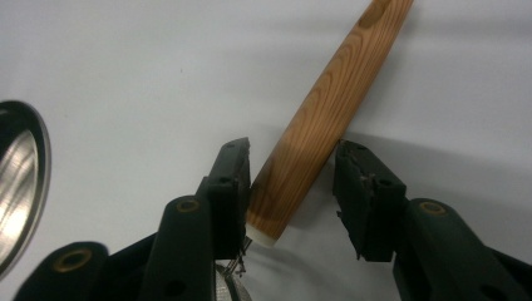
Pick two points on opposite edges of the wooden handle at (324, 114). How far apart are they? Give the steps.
Real size ≈ 2.1 cm
Edges: (304, 102), (345, 128)
Size in pixels = √((345 - 304)² + (128 - 102)²) = 49 px
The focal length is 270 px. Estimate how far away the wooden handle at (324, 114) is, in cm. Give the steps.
Distance = focal length × real size / size in pixels = 270 × 2.1 / 49 = 11.6 cm
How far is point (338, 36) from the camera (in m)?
0.132
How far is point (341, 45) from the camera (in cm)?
11.9
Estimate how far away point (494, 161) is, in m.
0.100
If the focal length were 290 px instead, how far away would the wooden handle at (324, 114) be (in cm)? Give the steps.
Distance = focal length × real size / size in pixels = 290 × 2.1 / 49 = 12.4 cm
